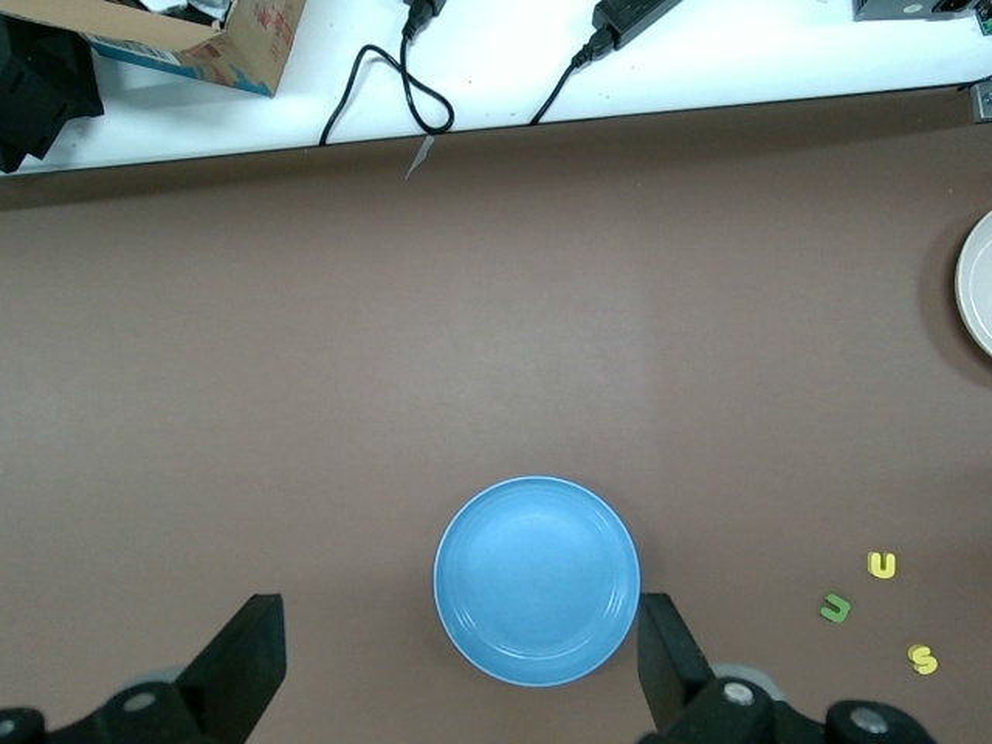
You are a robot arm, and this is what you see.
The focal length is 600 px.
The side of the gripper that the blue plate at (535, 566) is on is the right.
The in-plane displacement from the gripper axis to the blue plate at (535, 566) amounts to 44 mm to the right and 160 mm down.
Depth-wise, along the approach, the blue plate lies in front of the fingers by 418 mm.
